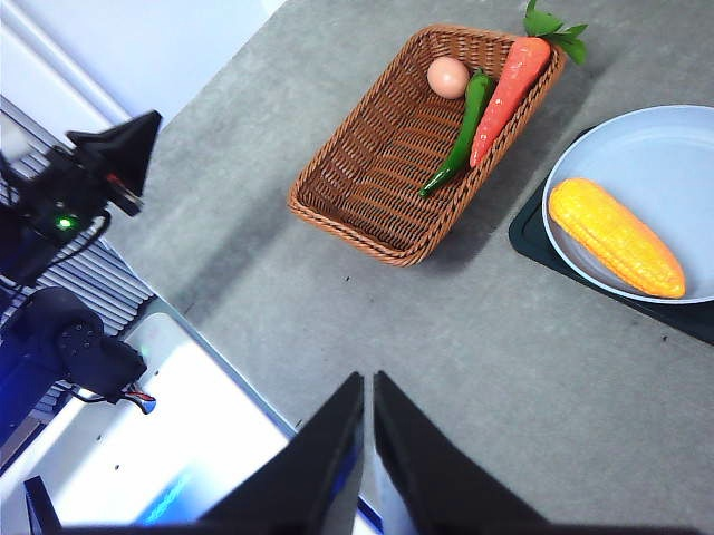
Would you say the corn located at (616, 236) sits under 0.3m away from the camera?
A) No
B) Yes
A)
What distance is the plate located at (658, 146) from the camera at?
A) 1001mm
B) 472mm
B)
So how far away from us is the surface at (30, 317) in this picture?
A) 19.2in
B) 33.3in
A)
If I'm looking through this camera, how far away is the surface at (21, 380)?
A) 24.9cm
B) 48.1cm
B)
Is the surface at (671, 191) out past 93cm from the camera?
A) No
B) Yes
A)
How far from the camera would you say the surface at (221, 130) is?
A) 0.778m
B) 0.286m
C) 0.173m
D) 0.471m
A)
